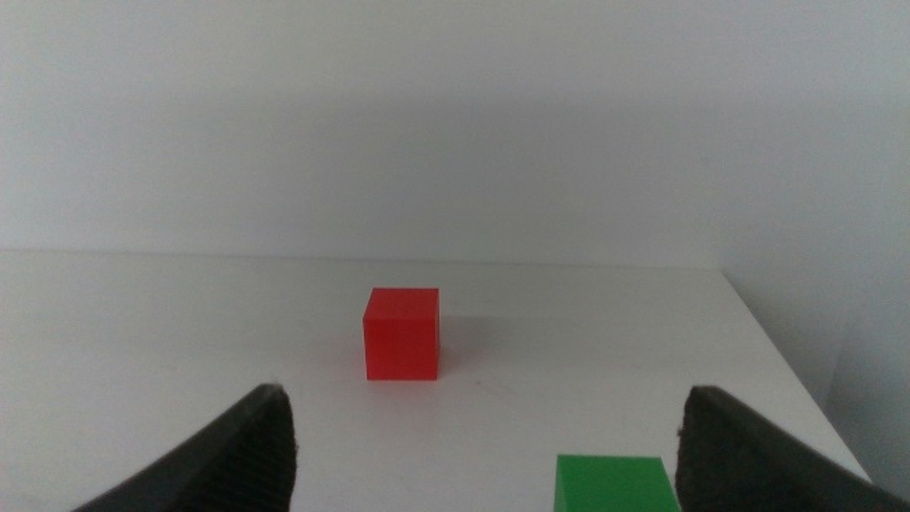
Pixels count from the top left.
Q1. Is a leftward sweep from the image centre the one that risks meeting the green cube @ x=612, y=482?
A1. no

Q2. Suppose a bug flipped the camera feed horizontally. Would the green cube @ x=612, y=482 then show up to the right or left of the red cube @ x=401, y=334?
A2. left

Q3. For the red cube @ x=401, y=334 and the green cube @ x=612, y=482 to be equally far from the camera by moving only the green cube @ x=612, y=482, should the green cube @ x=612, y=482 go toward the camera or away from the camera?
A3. away from the camera

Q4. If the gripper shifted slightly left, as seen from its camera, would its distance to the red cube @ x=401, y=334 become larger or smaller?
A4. smaller

